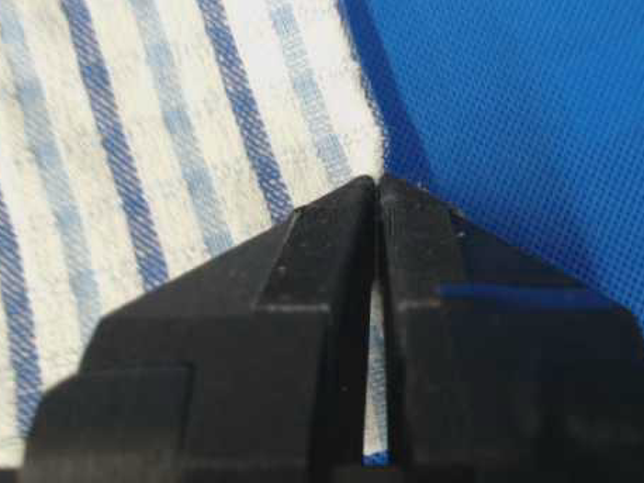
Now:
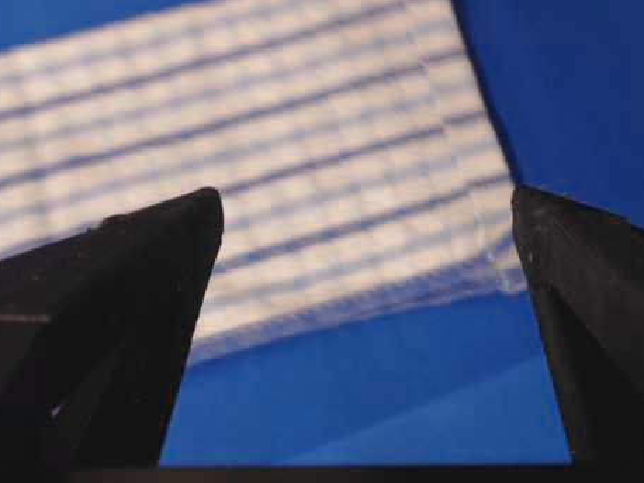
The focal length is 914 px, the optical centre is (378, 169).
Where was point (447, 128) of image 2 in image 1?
out of view
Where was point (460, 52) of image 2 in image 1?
out of view
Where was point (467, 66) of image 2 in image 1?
out of view
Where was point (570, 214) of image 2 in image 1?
on the gripper
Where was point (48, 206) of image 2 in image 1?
out of view
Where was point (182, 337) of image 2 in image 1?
on the gripper
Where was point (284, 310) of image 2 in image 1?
out of view
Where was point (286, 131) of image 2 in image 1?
out of view
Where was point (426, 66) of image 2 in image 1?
out of view
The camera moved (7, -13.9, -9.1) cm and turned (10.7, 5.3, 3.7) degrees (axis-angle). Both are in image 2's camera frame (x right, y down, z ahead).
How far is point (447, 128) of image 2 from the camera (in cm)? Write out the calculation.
Match in image 1: out of view, so can't triangulate
Depth ~ 33.8 cm
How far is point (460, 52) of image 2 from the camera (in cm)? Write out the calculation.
Match in image 1: out of view, so can't triangulate
Depth ~ 34.9 cm
